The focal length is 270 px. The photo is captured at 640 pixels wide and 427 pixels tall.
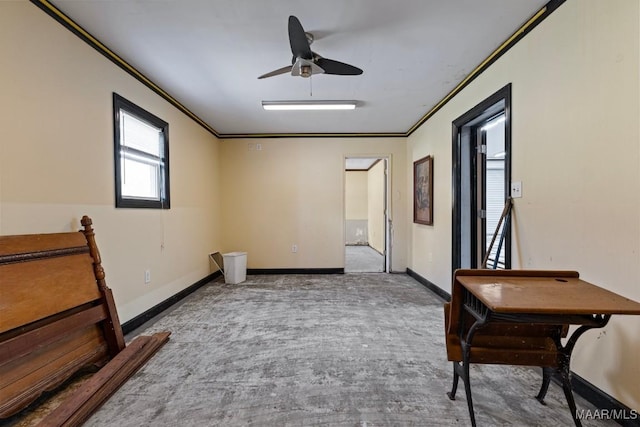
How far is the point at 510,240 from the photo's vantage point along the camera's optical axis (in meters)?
2.27

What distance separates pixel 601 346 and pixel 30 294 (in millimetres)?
3320

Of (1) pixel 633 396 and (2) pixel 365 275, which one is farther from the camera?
(2) pixel 365 275

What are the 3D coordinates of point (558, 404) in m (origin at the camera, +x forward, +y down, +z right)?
(1.62, 1.13, 1.41)

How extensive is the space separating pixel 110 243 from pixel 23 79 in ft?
4.27

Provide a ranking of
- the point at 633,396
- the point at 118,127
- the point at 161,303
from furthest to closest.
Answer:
the point at 161,303 → the point at 118,127 → the point at 633,396

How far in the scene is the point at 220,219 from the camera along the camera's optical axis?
501 centimetres

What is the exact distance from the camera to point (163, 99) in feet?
10.6

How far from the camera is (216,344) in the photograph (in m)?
2.35

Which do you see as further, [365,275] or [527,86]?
[365,275]

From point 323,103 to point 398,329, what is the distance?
9.03ft

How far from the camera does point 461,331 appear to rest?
1.55m

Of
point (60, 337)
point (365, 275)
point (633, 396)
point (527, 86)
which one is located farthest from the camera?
point (365, 275)

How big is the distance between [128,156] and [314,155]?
2.92 metres

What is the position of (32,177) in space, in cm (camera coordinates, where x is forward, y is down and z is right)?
(177, -23, -186)

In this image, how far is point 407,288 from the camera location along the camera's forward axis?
160 inches

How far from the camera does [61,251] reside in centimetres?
185

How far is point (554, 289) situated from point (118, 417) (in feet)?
7.76

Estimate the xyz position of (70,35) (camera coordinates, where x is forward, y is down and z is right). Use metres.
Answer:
(2.04, -1.32, -1.85)

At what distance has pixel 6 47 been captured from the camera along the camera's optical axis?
1.63 meters

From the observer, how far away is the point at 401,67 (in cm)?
269

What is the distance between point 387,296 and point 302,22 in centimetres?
317

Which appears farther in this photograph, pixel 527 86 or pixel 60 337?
pixel 527 86
